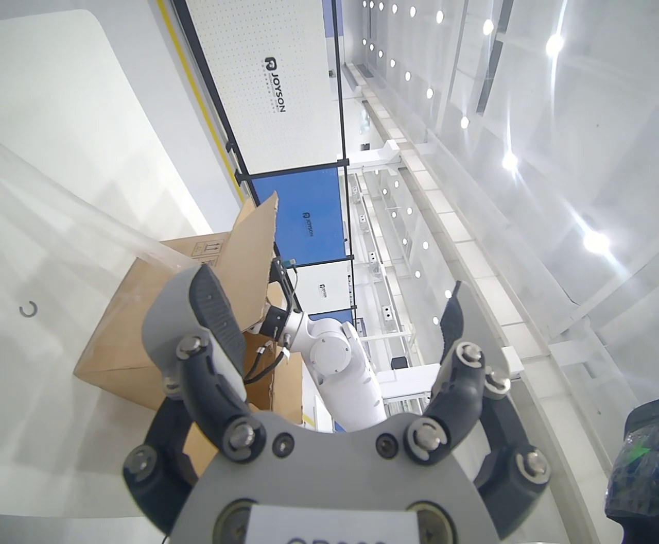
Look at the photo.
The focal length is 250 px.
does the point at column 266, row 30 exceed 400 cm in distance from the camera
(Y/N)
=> N
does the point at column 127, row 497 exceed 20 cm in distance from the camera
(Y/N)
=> Y
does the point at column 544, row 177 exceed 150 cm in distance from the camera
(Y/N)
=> Y
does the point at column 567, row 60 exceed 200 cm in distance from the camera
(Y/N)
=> Y
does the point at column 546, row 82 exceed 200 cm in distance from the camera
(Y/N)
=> Y
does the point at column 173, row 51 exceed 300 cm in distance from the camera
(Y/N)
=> N
